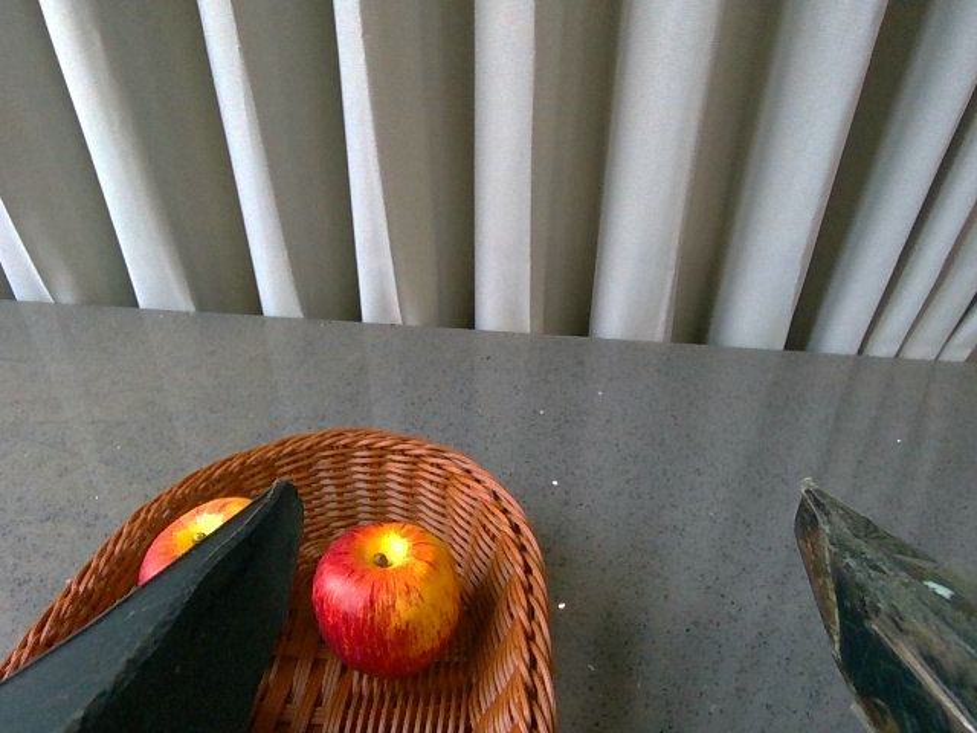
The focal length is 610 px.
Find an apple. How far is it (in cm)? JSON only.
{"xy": [385, 581], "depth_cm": 28.6}
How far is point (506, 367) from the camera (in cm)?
63.2
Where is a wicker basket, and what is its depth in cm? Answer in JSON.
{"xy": [357, 477], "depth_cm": 40.5}
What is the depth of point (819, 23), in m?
0.500
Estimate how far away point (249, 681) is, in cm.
8.4
